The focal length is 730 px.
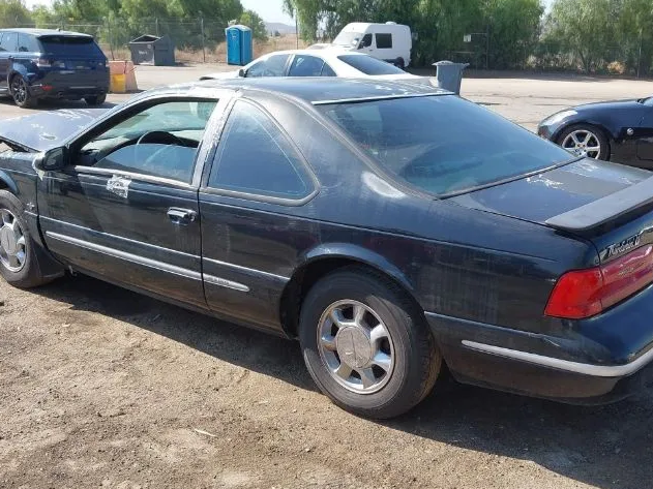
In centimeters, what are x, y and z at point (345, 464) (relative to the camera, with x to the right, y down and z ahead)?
(8, 96, 317)

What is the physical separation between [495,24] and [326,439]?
43.9 meters

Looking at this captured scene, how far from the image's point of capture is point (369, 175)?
3349 mm

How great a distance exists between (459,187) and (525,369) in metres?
0.89

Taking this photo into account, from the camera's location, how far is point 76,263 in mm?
4810

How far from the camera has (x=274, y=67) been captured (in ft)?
47.0

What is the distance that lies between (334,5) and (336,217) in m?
45.1

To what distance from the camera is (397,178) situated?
3.32m

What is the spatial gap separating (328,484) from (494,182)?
157cm

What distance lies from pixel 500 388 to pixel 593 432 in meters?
0.64

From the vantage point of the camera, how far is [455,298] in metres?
3.03

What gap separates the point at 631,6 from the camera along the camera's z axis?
41.2 meters

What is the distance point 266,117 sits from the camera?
3.79m

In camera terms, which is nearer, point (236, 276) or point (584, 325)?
point (584, 325)

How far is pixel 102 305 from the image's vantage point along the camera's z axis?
5.13 meters

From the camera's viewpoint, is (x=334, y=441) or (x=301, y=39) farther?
(x=301, y=39)

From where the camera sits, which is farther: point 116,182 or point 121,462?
point 116,182

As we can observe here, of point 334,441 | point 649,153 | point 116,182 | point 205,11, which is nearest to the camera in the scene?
point 334,441

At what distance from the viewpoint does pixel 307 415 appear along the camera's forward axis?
360 cm

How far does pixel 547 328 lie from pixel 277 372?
1719 millimetres

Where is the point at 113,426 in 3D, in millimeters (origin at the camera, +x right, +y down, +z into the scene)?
(-1019, 873, 3538)

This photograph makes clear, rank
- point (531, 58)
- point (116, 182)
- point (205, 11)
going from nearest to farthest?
point (116, 182) < point (531, 58) < point (205, 11)

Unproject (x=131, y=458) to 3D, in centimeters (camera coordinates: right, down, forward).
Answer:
(-86, 95, 327)
